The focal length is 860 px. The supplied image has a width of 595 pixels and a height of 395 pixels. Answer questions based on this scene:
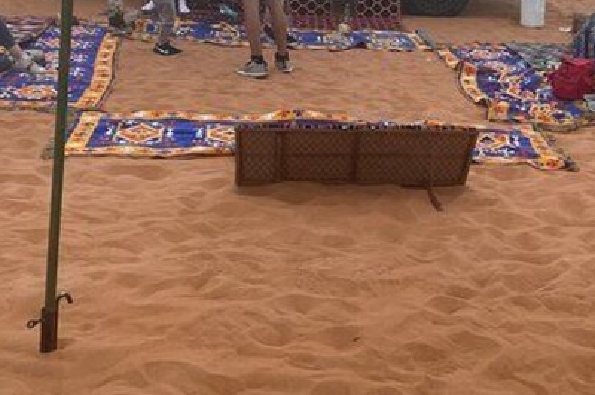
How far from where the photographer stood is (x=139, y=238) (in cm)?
480

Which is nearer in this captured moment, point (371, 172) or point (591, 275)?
point (591, 275)

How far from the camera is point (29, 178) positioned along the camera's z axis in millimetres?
5497

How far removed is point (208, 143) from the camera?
6127mm

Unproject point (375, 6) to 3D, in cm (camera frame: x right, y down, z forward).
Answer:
(95, -233, 1024)

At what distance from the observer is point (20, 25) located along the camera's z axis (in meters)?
8.99

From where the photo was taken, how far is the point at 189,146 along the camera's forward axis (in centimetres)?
607

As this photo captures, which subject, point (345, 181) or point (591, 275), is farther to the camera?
point (345, 181)

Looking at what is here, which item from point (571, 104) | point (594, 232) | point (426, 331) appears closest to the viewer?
point (426, 331)

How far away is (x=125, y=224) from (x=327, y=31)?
5.28m

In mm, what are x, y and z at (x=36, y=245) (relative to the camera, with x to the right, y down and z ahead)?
(-1358, 244, 4685)

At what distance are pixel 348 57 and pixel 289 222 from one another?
4.10 meters

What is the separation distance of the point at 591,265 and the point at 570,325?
2.30 feet

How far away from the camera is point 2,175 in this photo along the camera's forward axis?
5.52m

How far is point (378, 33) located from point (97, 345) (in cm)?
658

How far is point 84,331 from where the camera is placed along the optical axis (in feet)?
12.8

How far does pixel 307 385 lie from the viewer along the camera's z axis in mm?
3563

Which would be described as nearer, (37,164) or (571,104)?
(37,164)

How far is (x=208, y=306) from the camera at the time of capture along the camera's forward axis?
4.13m

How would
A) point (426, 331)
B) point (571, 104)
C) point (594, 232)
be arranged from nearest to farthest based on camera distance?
point (426, 331) < point (594, 232) < point (571, 104)

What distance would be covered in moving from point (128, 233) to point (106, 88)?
280 centimetres

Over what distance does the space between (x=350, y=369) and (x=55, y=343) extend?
1227 millimetres

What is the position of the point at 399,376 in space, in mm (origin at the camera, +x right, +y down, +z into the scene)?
(433, 751, 3657)
